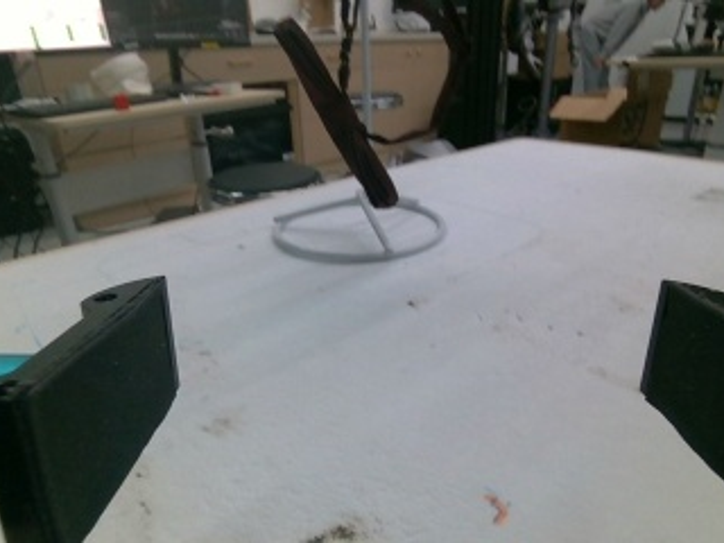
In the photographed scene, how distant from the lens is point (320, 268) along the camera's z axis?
13.08 inches

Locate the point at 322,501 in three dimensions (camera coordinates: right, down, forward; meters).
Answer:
(-0.013, 0.075, 0.160)

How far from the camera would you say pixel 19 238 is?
2271 millimetres

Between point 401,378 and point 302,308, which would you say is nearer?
point 401,378

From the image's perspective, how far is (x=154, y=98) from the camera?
5.014ft

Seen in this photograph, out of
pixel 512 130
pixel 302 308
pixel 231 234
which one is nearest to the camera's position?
pixel 302 308

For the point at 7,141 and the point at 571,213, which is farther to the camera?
the point at 7,141

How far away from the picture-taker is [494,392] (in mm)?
207

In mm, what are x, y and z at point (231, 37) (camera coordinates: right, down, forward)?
(-494, -890, 1855)

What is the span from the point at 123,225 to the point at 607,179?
237.9 cm

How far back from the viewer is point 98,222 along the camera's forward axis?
2373mm

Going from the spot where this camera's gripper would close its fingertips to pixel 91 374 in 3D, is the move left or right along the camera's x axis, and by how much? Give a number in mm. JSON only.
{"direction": "left", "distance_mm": 45}

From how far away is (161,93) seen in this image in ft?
5.296

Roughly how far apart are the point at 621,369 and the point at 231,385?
173mm

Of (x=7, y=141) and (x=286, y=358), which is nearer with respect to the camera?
(x=286, y=358)

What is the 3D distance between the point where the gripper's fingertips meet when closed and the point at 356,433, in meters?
0.093

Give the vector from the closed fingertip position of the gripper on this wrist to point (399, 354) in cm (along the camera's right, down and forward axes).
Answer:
(0.9, 3.2, 12.2)

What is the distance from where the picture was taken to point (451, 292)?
0.291 meters

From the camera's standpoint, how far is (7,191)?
2.223m

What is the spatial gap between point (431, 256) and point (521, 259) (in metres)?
0.061

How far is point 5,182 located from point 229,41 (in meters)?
1.263

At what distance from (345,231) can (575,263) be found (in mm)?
171

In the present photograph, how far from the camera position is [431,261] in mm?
333

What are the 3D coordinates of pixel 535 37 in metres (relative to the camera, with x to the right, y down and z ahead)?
(1.197, -1.619, 3.380)

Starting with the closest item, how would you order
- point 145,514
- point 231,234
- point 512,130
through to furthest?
point 145,514
point 231,234
point 512,130

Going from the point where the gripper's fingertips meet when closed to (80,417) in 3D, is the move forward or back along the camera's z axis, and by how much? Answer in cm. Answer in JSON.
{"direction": "back", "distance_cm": 5.2}

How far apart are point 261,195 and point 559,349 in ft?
3.546
